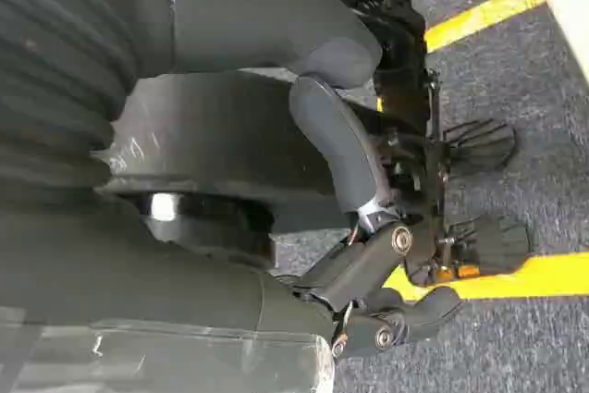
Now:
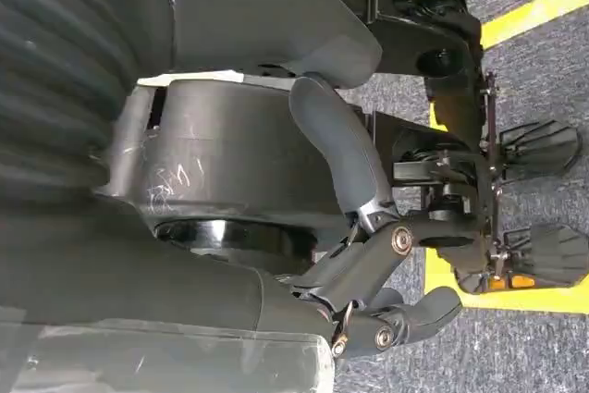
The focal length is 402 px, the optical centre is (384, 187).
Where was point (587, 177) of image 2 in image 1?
[523, 170]
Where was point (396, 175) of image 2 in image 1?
hidden
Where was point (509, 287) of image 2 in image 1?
[456, 277]
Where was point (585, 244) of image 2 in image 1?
[523, 232]
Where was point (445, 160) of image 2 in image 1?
[395, 140]
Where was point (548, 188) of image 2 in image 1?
[489, 182]
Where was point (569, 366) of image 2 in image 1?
[513, 347]
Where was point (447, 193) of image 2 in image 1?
[397, 173]
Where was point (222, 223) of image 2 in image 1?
[178, 196]
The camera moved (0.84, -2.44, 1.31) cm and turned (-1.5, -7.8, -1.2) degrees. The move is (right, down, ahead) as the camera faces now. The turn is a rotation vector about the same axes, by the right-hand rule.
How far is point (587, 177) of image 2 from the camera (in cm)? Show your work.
In image 1: (523, 170)
Lens distortion: small
Without the rotation = (523, 170) rotated by (1.5, 7.8, 1.2) degrees = (588, 162)
Parallax in y = 162 - 177 = -15 px
Pixels from centre = 162 - 187 = -25 px
Depth = (focal length * move down - pixels from centre * move ahead) / parallax = (402 * (-2.44) - (-25) * 1.31) / (-15) = (-980.88 - (-32.75)) / (-15) = -948.13 / (-15) = 63.2 cm
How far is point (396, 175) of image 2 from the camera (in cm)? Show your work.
In image 1: hidden, so can't triangulate
Estimated depth ~ 29.7 cm
